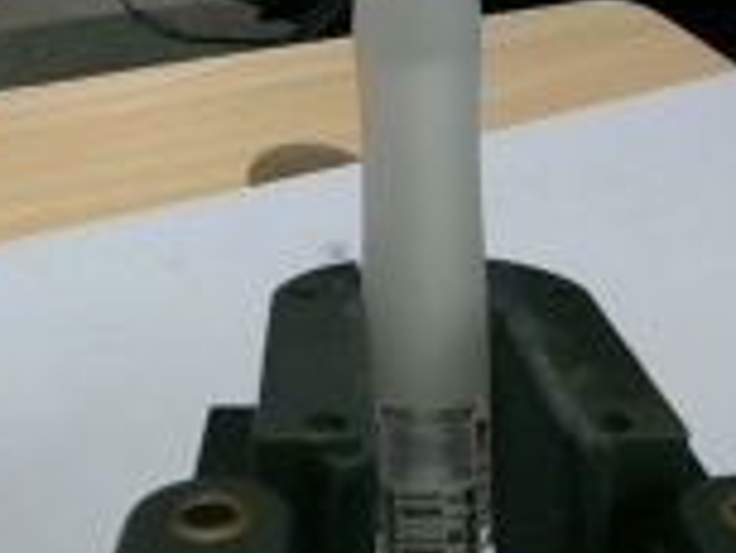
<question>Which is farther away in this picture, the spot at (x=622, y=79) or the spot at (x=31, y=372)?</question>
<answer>the spot at (x=622, y=79)</answer>
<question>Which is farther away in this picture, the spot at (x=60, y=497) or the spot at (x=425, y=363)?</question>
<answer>the spot at (x=60, y=497)</answer>
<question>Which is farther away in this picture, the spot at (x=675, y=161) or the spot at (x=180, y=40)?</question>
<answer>the spot at (x=180, y=40)</answer>
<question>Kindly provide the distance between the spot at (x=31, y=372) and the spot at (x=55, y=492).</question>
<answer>roughly 3.5 cm</answer>
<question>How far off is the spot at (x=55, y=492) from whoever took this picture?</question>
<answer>roughly 22.2 cm</answer>
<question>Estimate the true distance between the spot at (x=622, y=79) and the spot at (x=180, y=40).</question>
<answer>roughly 134.4 cm</answer>
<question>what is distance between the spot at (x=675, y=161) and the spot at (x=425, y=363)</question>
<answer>roughly 31.2 cm</answer>
